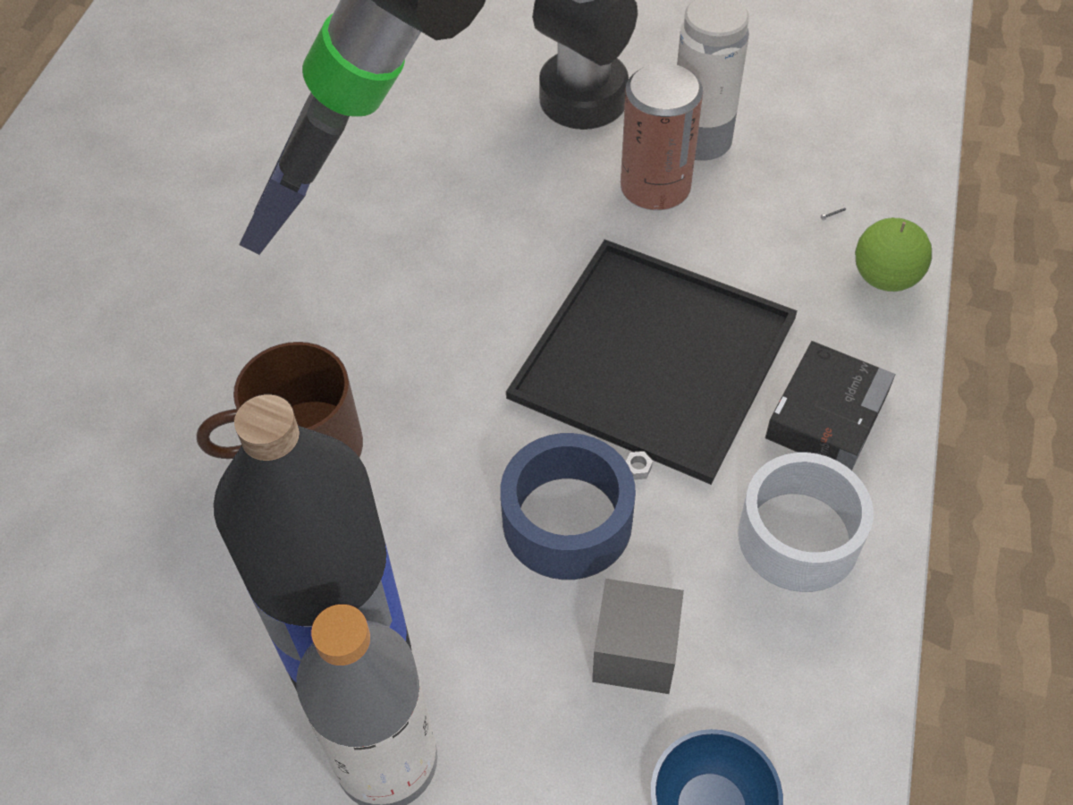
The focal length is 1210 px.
Input: the depth at the tray located at (654,360)?
Options: 0.594 meters | 1.013 meters | 1.727 meters
Output: 1.013 meters
Input: Length of the straight line joining the spot at pixel (788,487) and the tray located at (654,360)?
Options: 0.278 meters | 0.161 meters
Output: 0.161 meters
Input: Tell me if the bottle located at (367,707) is beyond 0.4 meters from the camera.
Options: Yes | No
Output: Yes
Input: dist the nut located at (642,460) to the bottle located at (367,707)?
Options: 0.353 meters | 0.097 meters | 0.673 meters | 0.185 meters
Output: 0.353 meters
Input: is the camera less than 2 meters away from the nut located at (642,460)
Options: No | Yes
Output: Yes
